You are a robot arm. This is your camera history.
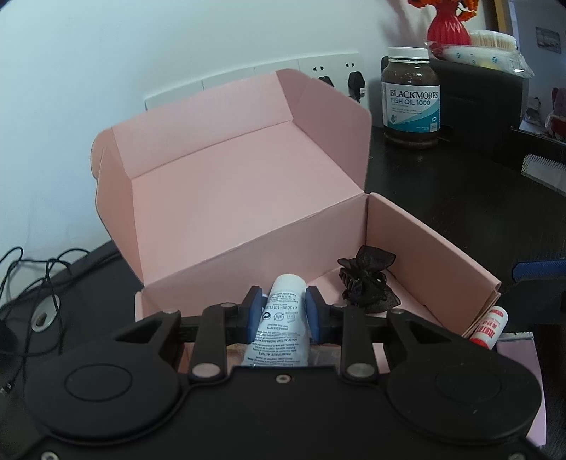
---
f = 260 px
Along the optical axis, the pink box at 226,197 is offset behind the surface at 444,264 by 2 inches.
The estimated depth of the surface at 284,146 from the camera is 8 inches.
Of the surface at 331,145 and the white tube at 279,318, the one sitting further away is the surface at 331,145.
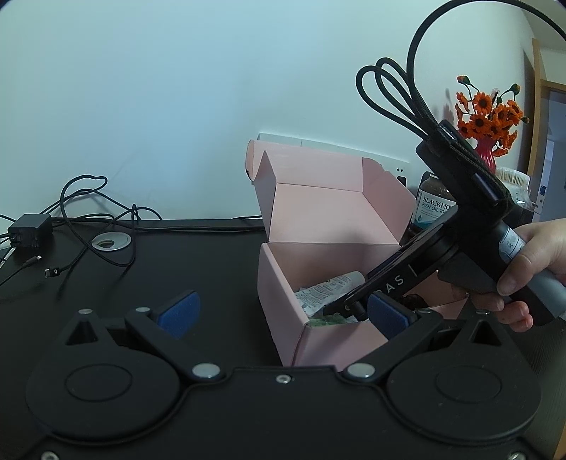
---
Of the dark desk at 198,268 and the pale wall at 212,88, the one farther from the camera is the pale wall.
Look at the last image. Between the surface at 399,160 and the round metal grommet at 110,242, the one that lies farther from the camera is the surface at 399,160.
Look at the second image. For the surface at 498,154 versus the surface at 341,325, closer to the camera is the surface at 341,325.
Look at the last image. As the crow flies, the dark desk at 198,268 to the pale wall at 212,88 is 12 inches.
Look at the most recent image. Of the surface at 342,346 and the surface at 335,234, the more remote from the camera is the surface at 335,234.
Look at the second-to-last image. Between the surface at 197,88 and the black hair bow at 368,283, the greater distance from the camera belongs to the surface at 197,88.
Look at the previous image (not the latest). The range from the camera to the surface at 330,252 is 8 inches.
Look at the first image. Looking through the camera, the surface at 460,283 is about 5 inches away.
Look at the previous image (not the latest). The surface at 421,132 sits 13 inches from the camera.
